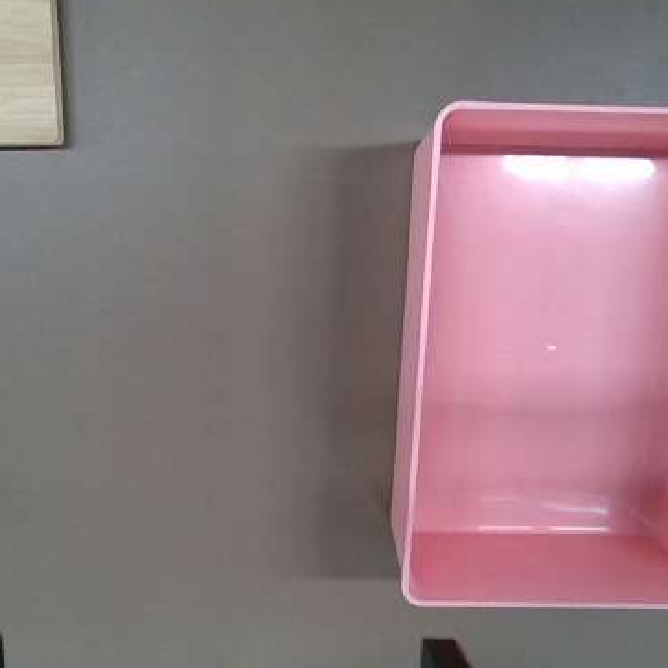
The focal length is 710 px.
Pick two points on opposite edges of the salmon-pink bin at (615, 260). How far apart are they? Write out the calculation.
Physical size ≈ 32.0 cm
Opposite edges: (600, 606), (631, 106)
Apparent size = √((631 - 600)² + (606 - 106)²) = 501 px
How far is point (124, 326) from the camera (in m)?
0.53
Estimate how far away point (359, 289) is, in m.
0.53
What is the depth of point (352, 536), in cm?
57.3
